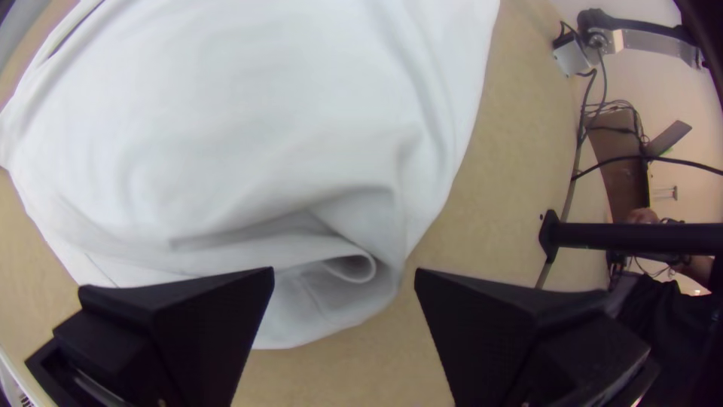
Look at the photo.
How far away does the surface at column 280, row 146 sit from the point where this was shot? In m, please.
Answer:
Around 0.158 m.
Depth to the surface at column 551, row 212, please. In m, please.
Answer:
0.233 m from the camera.
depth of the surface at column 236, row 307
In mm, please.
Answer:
Roughly 77 mm.
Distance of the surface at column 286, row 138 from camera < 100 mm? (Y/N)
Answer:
N
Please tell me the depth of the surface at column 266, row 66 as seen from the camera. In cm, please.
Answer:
Estimated at 15.6 cm.
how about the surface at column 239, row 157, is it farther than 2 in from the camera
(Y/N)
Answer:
Y
